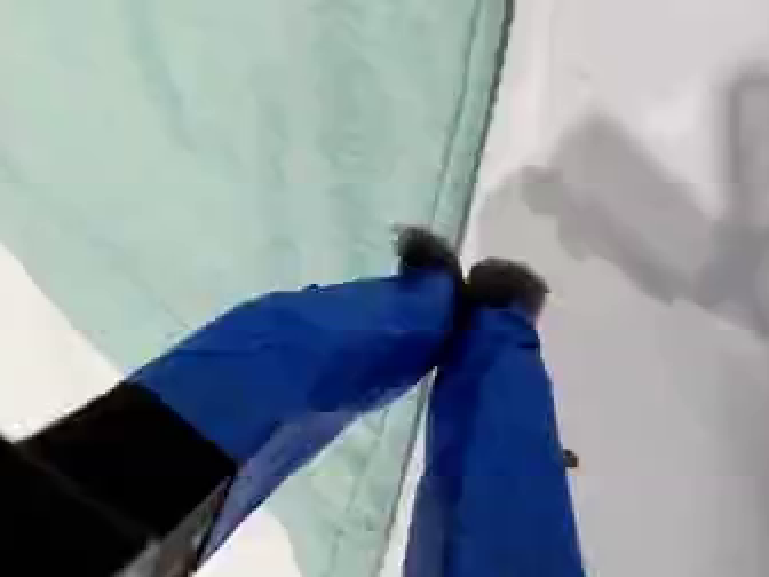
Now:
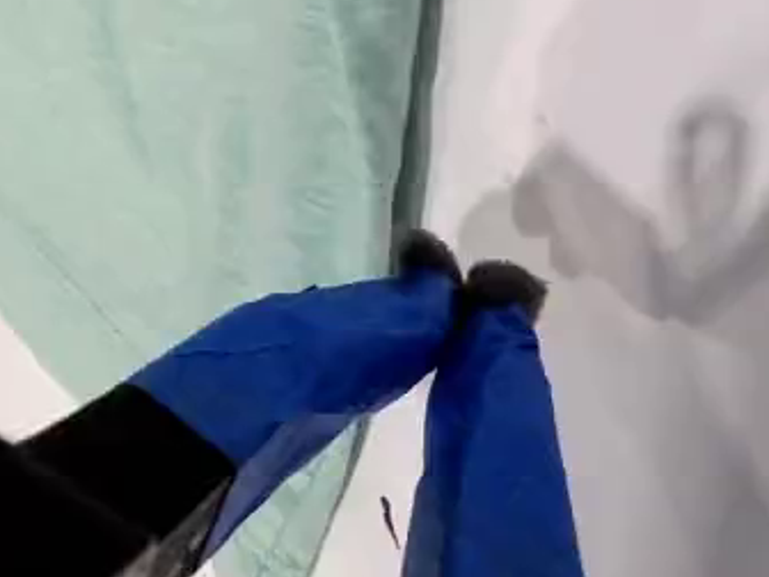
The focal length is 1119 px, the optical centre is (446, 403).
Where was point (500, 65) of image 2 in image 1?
[529, 47]
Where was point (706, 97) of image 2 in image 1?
[747, 60]
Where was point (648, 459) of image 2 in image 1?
[715, 439]
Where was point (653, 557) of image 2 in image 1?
[729, 541]
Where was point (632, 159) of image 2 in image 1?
[671, 129]
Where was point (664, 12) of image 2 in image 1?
out of view
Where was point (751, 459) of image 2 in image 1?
out of view
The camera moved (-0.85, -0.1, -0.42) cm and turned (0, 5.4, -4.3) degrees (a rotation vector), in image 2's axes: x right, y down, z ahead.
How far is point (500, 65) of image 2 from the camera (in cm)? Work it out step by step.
Match in image 1: (529, 47)
Lens distortion: small
With the camera's turn undone = (529, 47) rotated by (0, -5.4, 4.3) degrees = (450, 52)
Disparity in x = 450 - 500 = -50 px
Pixels from centre = 450 - 446 = 4 px
Depth = (focal length · move right - pixels from centre · move ahead) / disparity = (1119 · (-0.85) - 4 · (-0.42)) / (-50) = (-951.15 - (-1.68)) / (-50) = -949.47 / (-50) = 19.0 cm
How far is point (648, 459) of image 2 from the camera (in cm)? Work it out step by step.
Match in image 1: (715, 439)
Lens distortion: small
With the camera's turn undone = (715, 439) rotated by (0, -5.4, 4.3) degrees = (602, 454)
Disparity in x = 602 - 648 = -46 px
Pixels from centre = 602 - 446 = 156 px
Depth = (focal length · move right - pixels from centre · move ahead) / disparity = (1119 · (-0.85) - 156 · (-0.42)) / (-46) = (-951.15 - (-65.52)) / (-46) = -885.63 / (-46) = 19.3 cm
